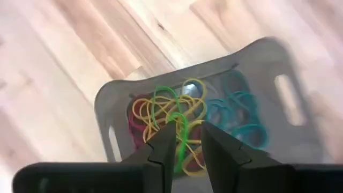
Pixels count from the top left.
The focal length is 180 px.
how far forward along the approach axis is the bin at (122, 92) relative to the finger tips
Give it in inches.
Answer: 5.4 inches.
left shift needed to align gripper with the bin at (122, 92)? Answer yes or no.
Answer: yes
